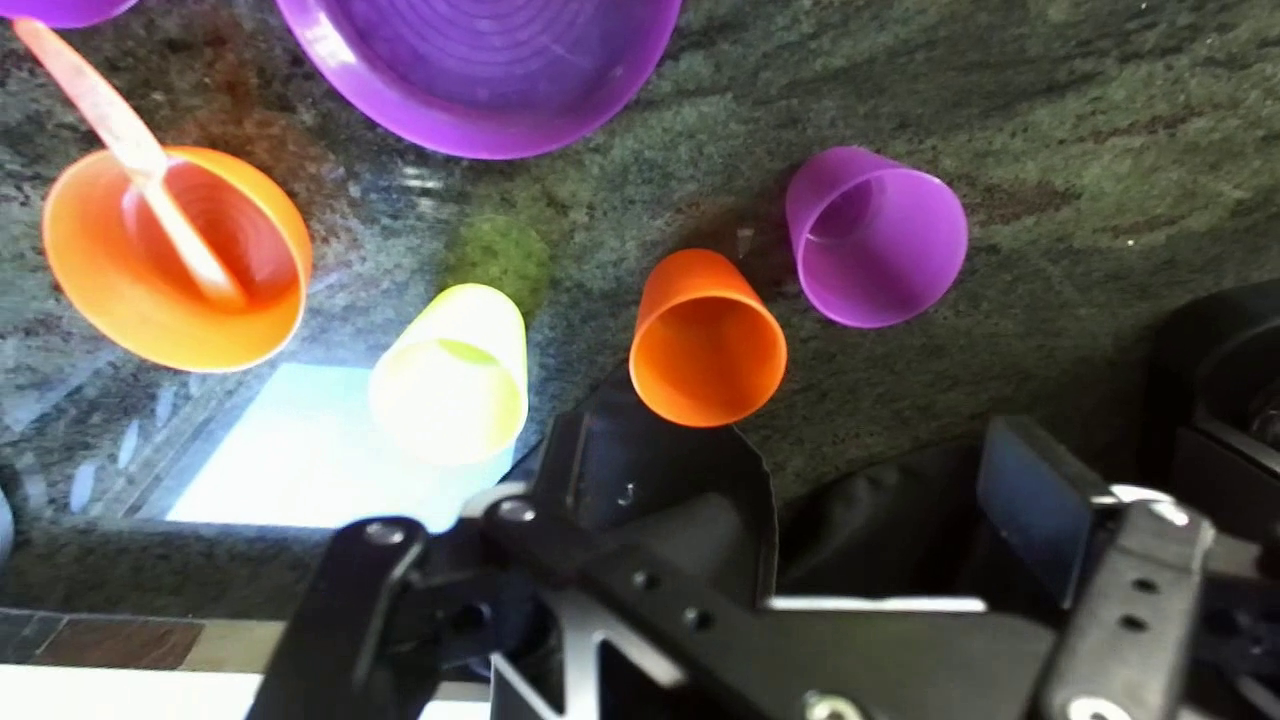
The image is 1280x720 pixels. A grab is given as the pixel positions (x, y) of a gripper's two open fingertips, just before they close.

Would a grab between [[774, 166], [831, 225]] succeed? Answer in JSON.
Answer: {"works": true}

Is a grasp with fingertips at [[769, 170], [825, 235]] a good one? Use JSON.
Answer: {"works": true}

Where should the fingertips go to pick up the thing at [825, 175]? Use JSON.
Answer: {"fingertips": [[802, 156], [837, 203]]}

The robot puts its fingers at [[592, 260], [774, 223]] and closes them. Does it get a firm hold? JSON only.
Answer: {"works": false, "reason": "slips"}

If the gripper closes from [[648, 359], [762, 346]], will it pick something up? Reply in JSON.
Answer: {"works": false, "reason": "too_narrow"}

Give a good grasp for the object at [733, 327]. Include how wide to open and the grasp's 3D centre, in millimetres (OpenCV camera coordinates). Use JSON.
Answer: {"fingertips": [[614, 355], [791, 318]], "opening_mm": 90, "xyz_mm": [28, -13, 367]}

